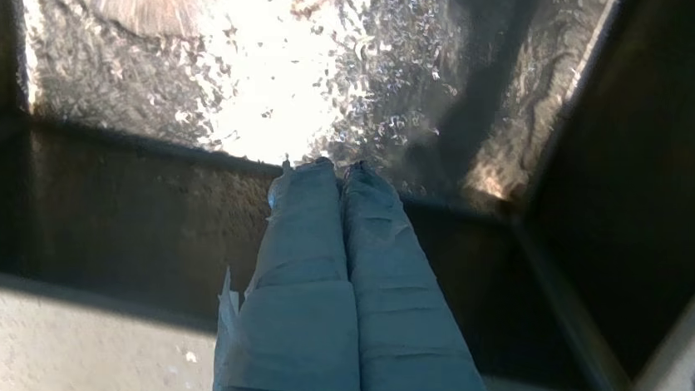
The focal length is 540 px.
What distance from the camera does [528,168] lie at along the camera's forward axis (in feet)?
1.677

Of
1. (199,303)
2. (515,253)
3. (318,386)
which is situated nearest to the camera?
(318,386)

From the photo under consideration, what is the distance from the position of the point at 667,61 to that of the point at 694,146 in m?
0.070

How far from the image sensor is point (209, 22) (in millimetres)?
463

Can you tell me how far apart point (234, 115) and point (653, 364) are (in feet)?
1.218

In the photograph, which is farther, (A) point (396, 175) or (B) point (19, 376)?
(A) point (396, 175)

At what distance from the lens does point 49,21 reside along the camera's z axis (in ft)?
1.479

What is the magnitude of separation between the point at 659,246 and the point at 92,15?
0.469 metres

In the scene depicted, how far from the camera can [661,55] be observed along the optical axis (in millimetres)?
386

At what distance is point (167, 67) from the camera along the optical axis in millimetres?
476

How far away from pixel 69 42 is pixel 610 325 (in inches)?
19.29

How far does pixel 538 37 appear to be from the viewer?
0.485m

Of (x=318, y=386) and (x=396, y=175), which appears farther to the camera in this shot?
(x=396, y=175)

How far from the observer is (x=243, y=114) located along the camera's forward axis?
49.4 centimetres

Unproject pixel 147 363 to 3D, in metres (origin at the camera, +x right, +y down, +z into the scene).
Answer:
(-0.128, 0.107, 0.326)

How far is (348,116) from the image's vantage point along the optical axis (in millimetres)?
501

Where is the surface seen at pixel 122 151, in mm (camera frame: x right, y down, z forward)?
(-205, -40, 468)

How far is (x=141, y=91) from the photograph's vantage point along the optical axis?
18.92 inches

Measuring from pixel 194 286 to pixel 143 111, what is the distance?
0.225 metres

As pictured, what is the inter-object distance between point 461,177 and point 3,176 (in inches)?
15.44

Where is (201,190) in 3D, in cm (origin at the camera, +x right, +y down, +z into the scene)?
(-12.3, -0.4, 43.9)

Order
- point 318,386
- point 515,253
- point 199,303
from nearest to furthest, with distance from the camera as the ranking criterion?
point 318,386 → point 199,303 → point 515,253

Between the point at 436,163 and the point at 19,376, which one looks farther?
the point at 436,163
